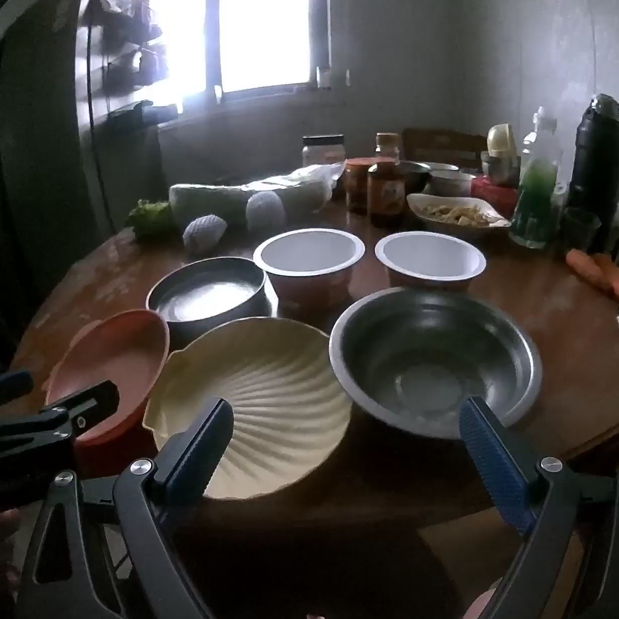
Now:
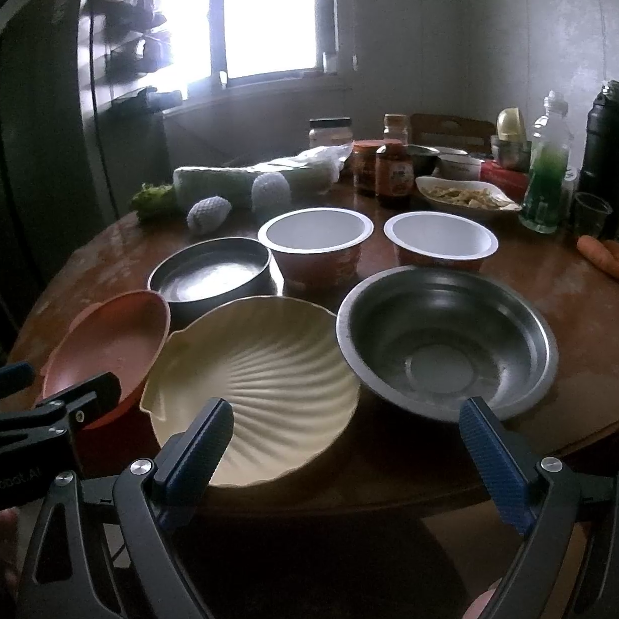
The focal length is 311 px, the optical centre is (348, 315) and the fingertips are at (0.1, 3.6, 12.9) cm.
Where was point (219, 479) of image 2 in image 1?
[218, 492]
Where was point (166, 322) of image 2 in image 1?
[165, 341]
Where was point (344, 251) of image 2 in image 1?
[336, 274]
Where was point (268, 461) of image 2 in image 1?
[265, 476]
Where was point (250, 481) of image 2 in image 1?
[249, 494]
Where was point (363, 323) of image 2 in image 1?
[355, 344]
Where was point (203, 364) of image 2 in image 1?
[202, 383]
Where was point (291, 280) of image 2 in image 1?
[285, 301]
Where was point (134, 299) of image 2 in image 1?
[133, 318]
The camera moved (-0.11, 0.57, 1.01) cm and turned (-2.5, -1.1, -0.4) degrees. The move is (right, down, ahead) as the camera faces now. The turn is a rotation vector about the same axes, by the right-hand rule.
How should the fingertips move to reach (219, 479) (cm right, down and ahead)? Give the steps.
In image 1: (218, 492)
Lens distortion: too large to triangulate
Estimated depth ≈ 13.2 cm
Right of the camera ≈ -6.6 cm
Down from the camera ≈ 8.3 cm
Offset = (right, down, depth) - fingertips = (-6.6, 8.3, 13.2) - (0.1, 3.6, 12.9) = (-6.7, 4.7, 0.3) cm
If I closed now, would that point be between the fingertips? no
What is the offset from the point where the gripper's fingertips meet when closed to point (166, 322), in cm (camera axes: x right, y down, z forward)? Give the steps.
In image 1: (165, 341)
Lens distortion: too large to triangulate
Estimated depth ≈ 21.5 cm
Right of the camera ≈ -14.4 cm
Down from the camera ≈ 0.5 cm
Offset = (right, down, depth) - fingertips = (-14.4, 0.5, 21.5) - (0.1, 3.6, 12.9) = (-14.5, -3.1, 8.6) cm
If I closed now, would that point be between the fingertips? no
